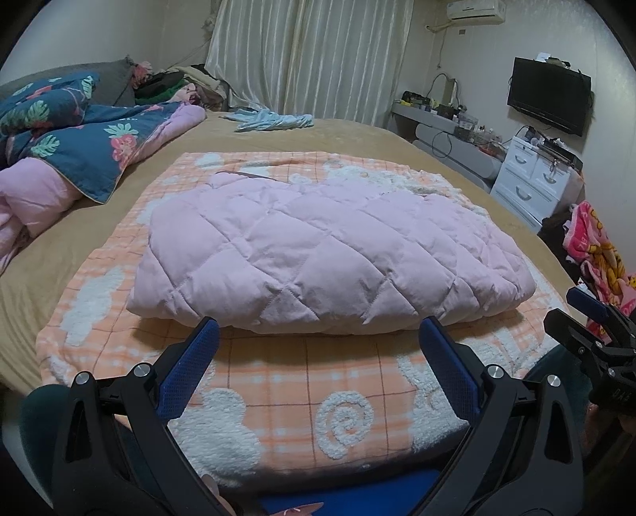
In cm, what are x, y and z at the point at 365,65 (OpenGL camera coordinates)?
(56.0, 219.8, -221.6)

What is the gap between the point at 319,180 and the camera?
2.190 feet

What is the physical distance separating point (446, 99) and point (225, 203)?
306.3 cm

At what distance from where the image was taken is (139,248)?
13.01 inches

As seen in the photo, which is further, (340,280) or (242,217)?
(242,217)

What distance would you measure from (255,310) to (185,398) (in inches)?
5.50

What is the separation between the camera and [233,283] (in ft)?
0.675

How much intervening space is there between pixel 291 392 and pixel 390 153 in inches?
42.75

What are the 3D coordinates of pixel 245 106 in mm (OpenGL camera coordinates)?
(-797, 1613, -2276)

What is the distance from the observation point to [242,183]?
357mm

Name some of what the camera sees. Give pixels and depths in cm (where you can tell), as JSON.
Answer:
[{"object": "nubby orange plaid blanket", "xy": [278, 389], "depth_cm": 21.8}, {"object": "yellow-pink towel", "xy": [600, 254]}]

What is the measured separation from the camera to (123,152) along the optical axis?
0.515 m

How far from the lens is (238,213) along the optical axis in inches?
10.58

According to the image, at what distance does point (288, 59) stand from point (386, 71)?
117.6cm

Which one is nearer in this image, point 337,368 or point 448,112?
point 337,368

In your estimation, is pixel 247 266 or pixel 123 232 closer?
pixel 247 266

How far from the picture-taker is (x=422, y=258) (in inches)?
10.20

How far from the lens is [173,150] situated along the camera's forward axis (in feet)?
2.553
